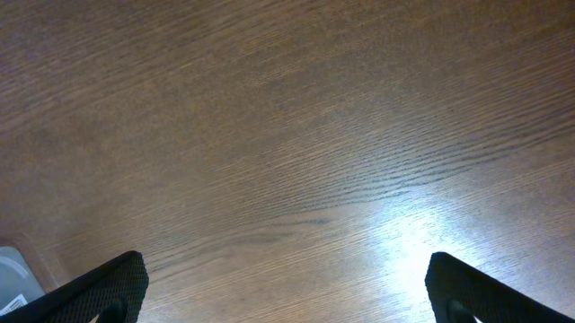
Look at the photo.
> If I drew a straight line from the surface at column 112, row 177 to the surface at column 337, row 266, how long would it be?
8.7 inches.
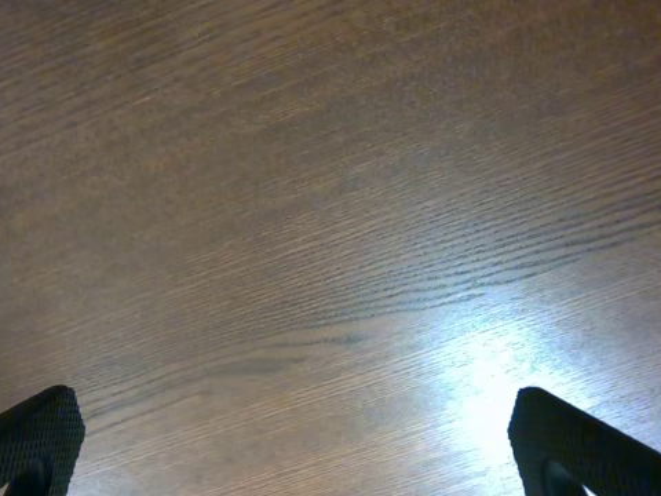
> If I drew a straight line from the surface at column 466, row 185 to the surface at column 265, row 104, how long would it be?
4.6 inches.
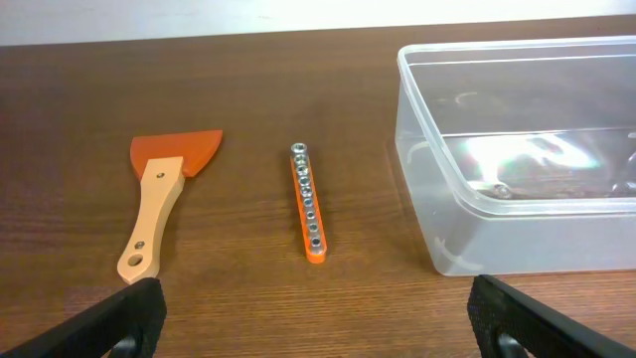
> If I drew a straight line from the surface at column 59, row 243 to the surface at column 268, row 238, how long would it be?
6.9 inches.
